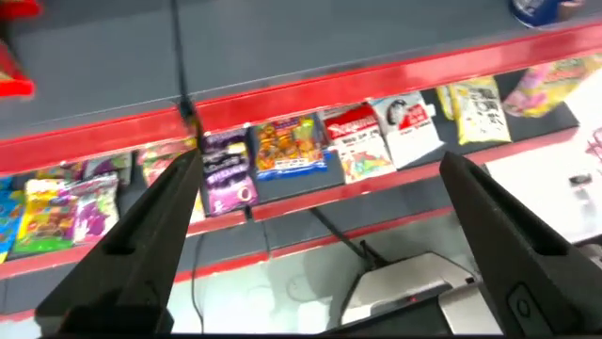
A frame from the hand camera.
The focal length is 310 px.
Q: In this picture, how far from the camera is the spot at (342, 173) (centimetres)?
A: Estimated at 69.6 cm.
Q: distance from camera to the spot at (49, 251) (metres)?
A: It's roughly 0.647 m from the lens.
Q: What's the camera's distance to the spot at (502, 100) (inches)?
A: Around 29.9 in.
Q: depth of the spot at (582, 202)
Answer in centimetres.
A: Approximately 117.1 cm.
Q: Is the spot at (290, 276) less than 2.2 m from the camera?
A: yep
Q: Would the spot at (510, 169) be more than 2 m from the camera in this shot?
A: nope
